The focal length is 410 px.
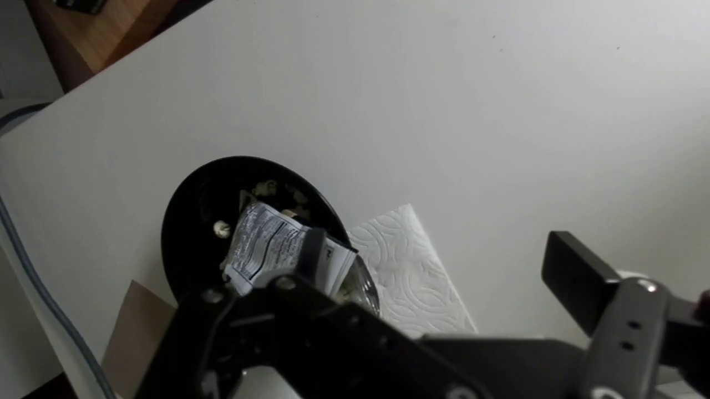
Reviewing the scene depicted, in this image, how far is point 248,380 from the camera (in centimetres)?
42.3

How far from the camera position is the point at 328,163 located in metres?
0.355

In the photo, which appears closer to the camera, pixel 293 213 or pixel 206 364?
pixel 206 364

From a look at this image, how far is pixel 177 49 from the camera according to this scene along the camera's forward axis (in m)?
0.374

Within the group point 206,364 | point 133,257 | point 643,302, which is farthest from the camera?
point 133,257

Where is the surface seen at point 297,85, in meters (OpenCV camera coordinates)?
(-0.050, -0.099, 0.348)

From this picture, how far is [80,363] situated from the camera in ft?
1.645

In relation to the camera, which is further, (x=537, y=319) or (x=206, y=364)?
(x=537, y=319)

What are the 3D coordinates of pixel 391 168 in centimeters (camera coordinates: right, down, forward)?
(2.9, -2.7, 33.9)

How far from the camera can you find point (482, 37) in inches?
11.68

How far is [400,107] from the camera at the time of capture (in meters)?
0.326

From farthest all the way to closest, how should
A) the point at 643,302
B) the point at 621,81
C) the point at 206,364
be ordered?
the point at 621,81 → the point at 643,302 → the point at 206,364

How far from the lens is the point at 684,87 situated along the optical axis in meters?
0.268

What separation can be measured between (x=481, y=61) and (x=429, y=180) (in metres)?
0.098

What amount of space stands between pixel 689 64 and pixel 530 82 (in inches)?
3.74

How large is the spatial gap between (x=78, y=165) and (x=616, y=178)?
51.1 cm

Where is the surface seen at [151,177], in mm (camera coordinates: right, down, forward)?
(-209, -25, 416)

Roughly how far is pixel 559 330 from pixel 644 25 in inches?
8.97

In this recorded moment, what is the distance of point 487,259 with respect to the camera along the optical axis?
0.331 m

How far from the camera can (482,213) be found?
325 millimetres

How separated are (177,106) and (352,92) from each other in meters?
0.176

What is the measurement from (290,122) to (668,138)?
0.928 feet

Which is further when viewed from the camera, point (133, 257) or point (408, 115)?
point (133, 257)
